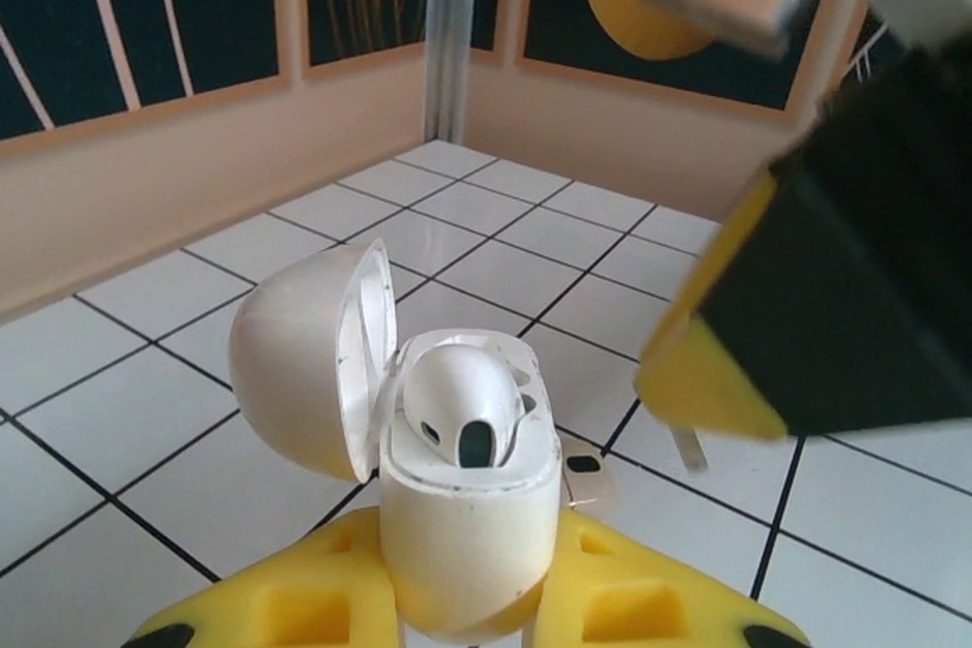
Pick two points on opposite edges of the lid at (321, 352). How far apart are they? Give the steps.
True size ≈ 1.9 cm
Edges: (230, 335), (384, 364)
Size in pixels = sqrt((384 - 230)^2 + (364 - 335)^2) = 157 px
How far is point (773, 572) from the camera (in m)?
0.342
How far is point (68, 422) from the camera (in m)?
0.398
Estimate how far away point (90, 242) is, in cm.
55.7
